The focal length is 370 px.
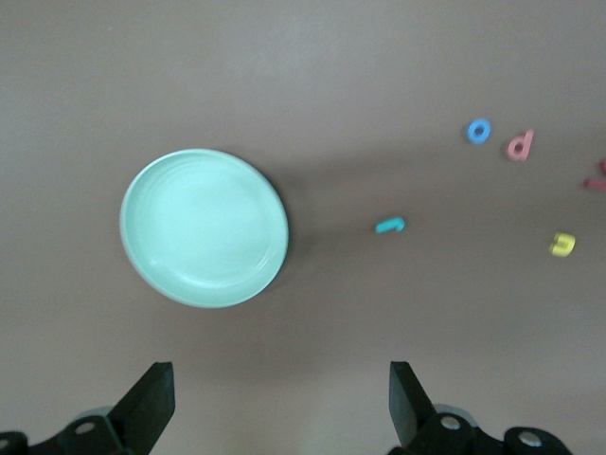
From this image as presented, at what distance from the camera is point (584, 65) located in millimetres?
396

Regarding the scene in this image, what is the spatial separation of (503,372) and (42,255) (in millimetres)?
651

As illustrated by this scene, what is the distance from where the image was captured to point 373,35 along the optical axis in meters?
0.388

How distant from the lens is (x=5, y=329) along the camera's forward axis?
508mm

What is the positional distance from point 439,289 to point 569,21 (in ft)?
1.077

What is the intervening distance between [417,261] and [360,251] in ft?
0.245

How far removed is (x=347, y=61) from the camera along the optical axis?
396 millimetres

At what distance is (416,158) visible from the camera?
16.90 inches

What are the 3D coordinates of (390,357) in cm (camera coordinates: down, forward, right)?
(17.8, 51.7, 12.0)

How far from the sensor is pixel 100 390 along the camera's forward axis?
0.541m

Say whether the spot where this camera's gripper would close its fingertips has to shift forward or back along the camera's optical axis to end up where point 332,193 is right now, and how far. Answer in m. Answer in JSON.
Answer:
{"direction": "forward", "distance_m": 0.279}

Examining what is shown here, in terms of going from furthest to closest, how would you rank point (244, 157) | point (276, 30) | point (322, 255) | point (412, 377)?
point (322, 255)
point (244, 157)
point (276, 30)
point (412, 377)

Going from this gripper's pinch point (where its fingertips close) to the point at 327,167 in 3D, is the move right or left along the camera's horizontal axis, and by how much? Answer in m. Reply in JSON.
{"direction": "right", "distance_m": 0.035}

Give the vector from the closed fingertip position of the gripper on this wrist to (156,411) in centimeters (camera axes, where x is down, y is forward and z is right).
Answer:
(0.4, -3.1, -4.4)

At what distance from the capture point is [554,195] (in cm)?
44.1

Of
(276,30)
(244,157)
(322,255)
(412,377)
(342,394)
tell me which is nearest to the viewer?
(412,377)

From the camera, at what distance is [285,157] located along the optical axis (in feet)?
1.412

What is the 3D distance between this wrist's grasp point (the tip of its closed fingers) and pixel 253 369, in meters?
0.392

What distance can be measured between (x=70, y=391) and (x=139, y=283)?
0.221 meters

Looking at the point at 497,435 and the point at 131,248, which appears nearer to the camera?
the point at 131,248

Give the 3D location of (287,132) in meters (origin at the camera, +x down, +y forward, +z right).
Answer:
(-0.114, 0.421, -0.021)

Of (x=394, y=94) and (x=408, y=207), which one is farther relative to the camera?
(x=408, y=207)

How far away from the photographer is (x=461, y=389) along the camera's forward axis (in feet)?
1.751

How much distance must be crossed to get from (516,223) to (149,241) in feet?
1.496

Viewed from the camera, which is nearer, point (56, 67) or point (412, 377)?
point (412, 377)

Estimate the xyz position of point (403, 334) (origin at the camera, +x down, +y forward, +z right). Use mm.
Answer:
(141, 505, 135)

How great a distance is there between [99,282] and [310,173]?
12.36 inches
